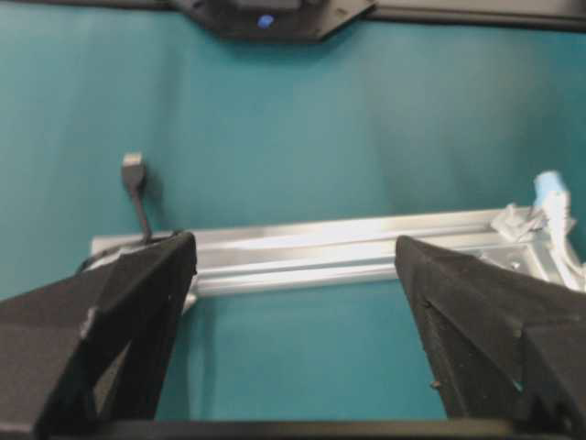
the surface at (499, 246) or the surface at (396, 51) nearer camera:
the surface at (499, 246)
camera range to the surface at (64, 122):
44.8 centimeters
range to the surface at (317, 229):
36.9 centimeters
